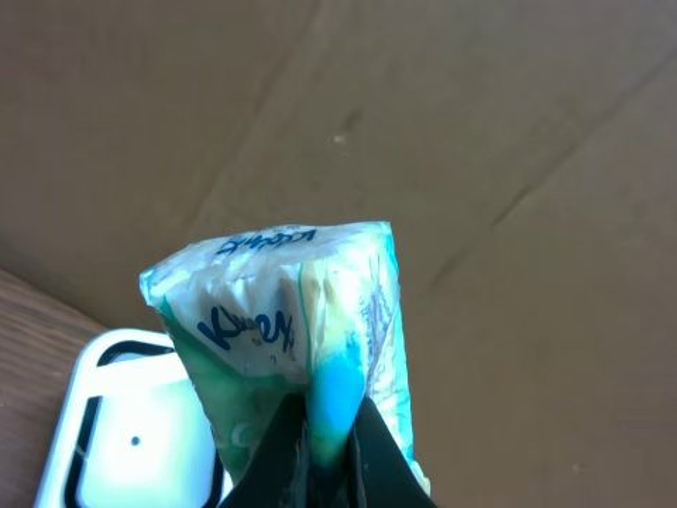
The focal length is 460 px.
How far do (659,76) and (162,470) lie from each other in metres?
0.30

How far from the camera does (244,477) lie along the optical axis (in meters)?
0.06

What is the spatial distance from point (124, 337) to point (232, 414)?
16.8cm

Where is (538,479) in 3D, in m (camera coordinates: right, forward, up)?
(0.157, 0.356, -0.177)

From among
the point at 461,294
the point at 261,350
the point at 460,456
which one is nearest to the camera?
the point at 261,350

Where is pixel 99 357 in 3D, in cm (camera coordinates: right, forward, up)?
(-12.0, 23.0, -5.2)

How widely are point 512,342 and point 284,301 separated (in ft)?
0.83

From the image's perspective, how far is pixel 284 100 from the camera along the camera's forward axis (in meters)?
0.24

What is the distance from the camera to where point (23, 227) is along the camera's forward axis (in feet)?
1.04

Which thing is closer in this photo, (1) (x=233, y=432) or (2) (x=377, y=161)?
(1) (x=233, y=432)

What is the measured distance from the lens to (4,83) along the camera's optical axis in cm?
27.1

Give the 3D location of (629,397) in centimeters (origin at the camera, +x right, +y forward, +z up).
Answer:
(19.6, 30.3, -9.6)

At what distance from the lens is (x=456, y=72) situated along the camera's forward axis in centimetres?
22.3

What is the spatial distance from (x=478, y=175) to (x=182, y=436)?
0.21 m

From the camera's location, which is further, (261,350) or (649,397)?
(649,397)

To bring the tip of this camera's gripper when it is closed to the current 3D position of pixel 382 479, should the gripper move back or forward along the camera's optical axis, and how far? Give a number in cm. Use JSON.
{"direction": "back", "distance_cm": 3.3}

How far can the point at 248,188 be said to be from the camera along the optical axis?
0.28 m

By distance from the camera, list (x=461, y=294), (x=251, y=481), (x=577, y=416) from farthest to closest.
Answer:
1. (x=577, y=416)
2. (x=461, y=294)
3. (x=251, y=481)

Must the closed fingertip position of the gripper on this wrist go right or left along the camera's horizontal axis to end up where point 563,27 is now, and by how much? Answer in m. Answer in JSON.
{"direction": "right", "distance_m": 0.102}

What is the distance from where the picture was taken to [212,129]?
260mm

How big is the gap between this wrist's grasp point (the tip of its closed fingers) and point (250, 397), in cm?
2.0

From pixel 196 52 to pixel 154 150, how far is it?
6.6cm

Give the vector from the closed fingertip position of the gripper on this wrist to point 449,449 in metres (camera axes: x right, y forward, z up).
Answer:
(0.086, 0.261, -0.118)

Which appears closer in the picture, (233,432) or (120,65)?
(233,432)

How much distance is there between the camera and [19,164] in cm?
29.6

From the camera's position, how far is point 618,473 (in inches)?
13.32
